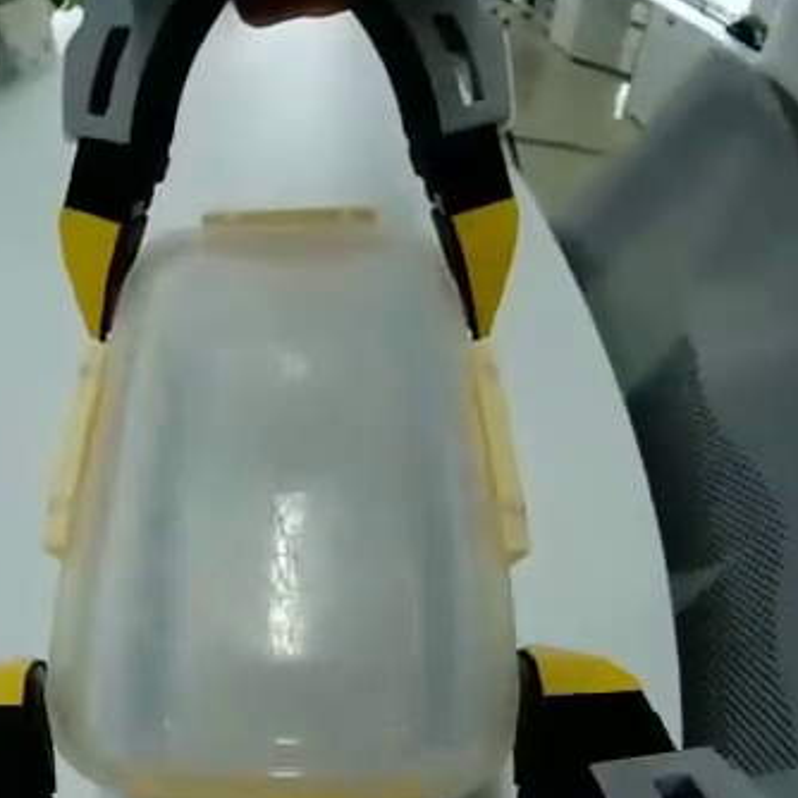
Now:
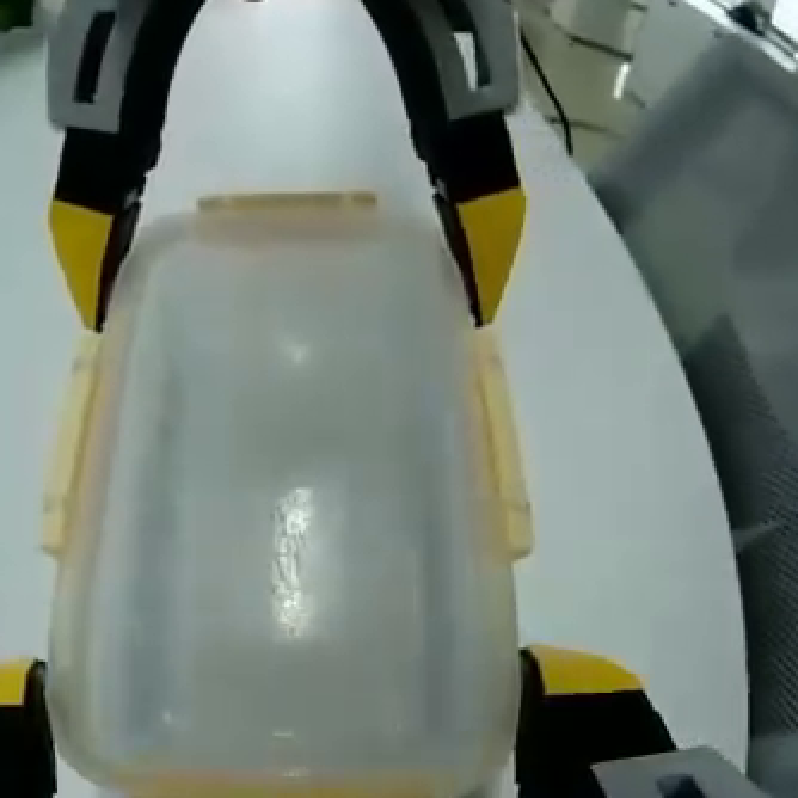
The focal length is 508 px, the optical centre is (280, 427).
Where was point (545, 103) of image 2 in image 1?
[540, 127]
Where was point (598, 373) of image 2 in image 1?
[532, 465]
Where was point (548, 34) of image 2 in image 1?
[547, 56]
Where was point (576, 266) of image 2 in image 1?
[523, 332]
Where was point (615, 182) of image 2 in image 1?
[582, 226]
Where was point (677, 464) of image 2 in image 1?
[620, 568]
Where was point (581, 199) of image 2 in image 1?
[541, 249]
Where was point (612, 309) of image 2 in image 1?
[561, 383]
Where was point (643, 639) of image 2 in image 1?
hidden
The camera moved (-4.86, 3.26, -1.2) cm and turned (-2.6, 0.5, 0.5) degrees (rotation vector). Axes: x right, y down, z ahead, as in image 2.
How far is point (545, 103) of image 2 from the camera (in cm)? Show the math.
In image 1: (540, 127)
Lens distortion: too large to triangulate
Estimated depth: about 169.2 cm
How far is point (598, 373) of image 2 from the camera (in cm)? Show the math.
In image 1: (532, 465)
Lens distortion: too large to triangulate
Estimated depth: about 21.2 cm
